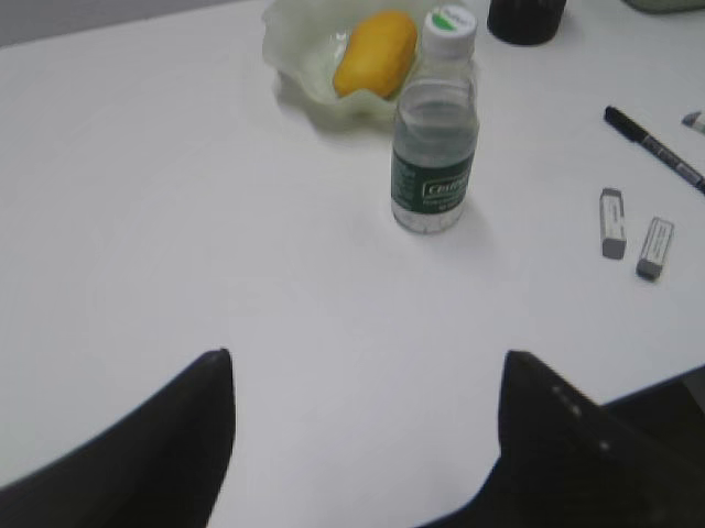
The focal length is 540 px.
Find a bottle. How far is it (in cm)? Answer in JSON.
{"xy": [435, 132], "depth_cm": 35.5}
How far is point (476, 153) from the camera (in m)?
0.488
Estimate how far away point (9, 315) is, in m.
0.394
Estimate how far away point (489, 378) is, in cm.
35.9
